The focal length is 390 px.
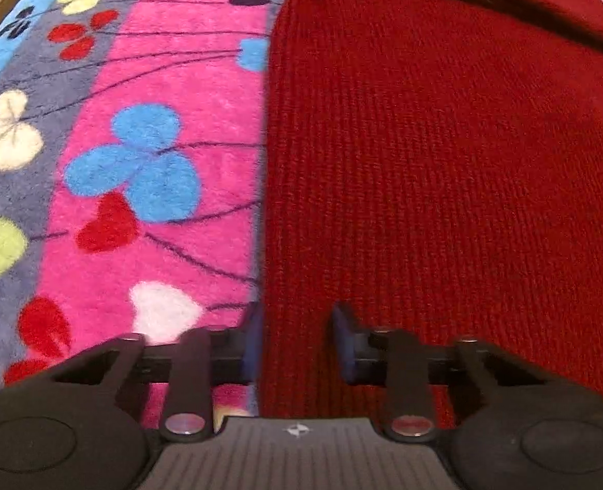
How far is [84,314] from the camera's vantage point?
6.14 inches

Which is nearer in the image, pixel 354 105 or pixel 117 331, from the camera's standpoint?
pixel 117 331

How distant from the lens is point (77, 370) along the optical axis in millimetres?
77

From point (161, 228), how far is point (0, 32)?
28.2cm

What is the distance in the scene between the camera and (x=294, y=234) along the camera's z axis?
173mm

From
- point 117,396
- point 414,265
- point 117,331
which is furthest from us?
point 414,265

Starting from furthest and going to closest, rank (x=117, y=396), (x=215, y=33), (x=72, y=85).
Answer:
(x=215, y=33)
(x=72, y=85)
(x=117, y=396)

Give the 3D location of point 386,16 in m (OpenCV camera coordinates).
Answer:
(0.067, -0.176, 0.256)

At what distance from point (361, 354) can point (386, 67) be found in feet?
0.65

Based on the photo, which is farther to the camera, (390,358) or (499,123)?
(499,123)

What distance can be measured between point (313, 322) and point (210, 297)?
0.05 meters

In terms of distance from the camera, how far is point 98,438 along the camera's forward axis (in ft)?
0.17

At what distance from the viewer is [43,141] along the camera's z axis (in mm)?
183

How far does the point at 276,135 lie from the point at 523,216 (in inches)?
5.79

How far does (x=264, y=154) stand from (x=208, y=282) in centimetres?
7.0

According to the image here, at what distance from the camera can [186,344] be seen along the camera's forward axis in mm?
93

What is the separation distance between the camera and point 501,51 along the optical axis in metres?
0.26

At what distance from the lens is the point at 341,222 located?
18.0 cm

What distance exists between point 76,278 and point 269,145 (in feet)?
0.38

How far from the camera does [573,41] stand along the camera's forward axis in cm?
30.7

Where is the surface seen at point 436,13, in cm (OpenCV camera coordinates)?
(11.6, -19.5, 27.1)

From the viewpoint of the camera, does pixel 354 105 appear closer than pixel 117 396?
No

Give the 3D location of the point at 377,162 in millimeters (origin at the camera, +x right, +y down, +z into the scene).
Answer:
(40, -43, 196)
